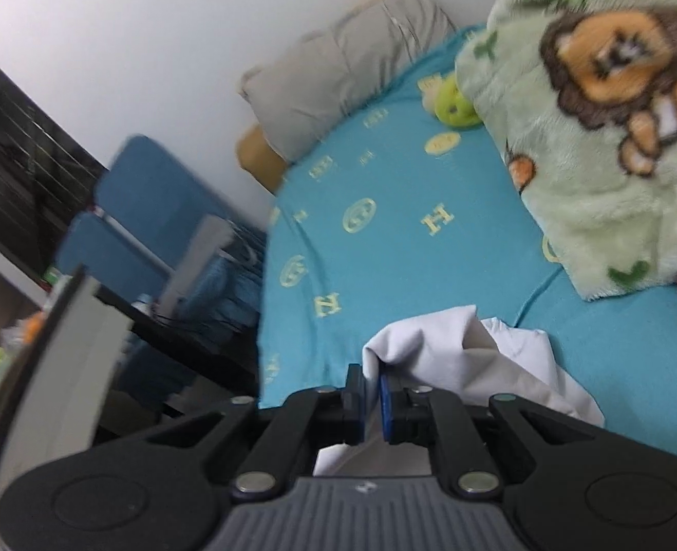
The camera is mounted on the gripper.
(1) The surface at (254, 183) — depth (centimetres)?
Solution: The depth is 140cm.
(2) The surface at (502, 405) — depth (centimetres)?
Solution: The depth is 8cm.
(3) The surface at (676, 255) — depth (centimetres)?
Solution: The depth is 20cm.
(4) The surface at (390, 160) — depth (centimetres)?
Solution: The depth is 74cm.
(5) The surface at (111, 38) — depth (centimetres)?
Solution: The depth is 101cm.
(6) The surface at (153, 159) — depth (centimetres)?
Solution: The depth is 127cm.
